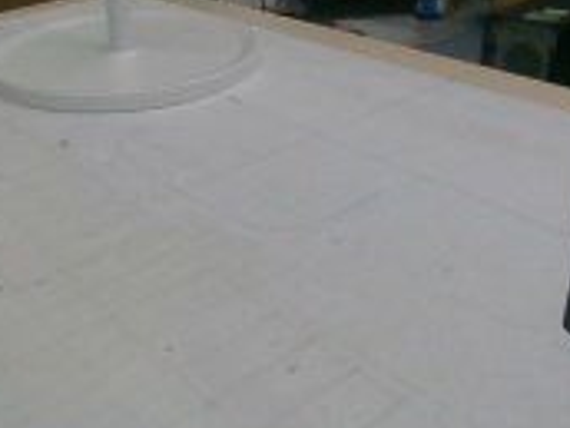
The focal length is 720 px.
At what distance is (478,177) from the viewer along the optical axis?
1.217 feet

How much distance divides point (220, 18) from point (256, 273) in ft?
1.203

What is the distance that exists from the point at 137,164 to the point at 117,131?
4.9 centimetres

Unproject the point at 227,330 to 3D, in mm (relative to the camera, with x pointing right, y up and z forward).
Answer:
(-22, -42, 265)

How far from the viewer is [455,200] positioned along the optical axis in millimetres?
351

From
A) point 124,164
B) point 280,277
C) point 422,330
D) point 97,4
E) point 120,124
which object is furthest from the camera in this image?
point 97,4

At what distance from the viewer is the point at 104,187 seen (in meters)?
0.360

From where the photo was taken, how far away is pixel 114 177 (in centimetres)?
36.7

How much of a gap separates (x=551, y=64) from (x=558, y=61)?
2.3cm

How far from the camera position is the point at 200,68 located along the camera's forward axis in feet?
1.601

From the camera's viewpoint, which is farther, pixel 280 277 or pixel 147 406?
pixel 280 277

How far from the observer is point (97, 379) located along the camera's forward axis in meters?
0.240

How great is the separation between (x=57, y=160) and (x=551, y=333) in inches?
9.95

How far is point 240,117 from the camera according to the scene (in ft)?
1.435

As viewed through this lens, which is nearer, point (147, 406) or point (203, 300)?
point (147, 406)

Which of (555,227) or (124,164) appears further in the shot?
(124,164)

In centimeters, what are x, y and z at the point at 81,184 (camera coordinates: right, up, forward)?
(-10.6, 1.5, 36.2)

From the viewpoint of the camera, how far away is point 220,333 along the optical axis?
0.264 meters

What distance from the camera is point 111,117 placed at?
438mm

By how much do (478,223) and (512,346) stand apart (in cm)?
8.1

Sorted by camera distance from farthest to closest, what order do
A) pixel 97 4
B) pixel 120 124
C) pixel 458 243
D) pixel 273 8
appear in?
pixel 273 8 > pixel 97 4 > pixel 120 124 > pixel 458 243

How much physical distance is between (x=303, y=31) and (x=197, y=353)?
1.325 feet

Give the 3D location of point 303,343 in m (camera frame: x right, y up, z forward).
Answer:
(0.005, -0.045, 0.261)
